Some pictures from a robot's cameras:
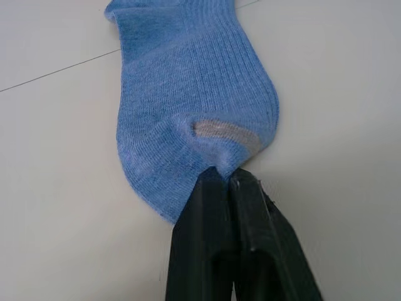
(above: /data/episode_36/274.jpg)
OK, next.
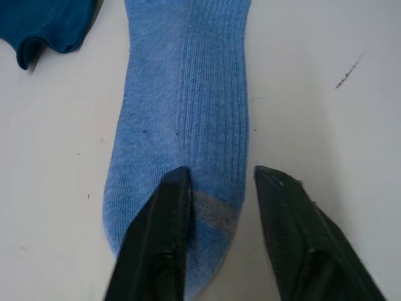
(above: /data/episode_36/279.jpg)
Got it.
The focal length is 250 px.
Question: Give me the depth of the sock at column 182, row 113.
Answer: 11 cm.

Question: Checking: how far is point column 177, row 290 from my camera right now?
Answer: 6 cm.

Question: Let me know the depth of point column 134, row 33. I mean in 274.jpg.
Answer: 16 cm.

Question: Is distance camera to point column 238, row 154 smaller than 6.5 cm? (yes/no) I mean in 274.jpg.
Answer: No.

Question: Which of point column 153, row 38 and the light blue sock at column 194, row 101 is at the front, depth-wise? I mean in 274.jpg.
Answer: The light blue sock at column 194, row 101.

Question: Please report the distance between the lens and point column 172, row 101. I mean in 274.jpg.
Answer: 12 cm.

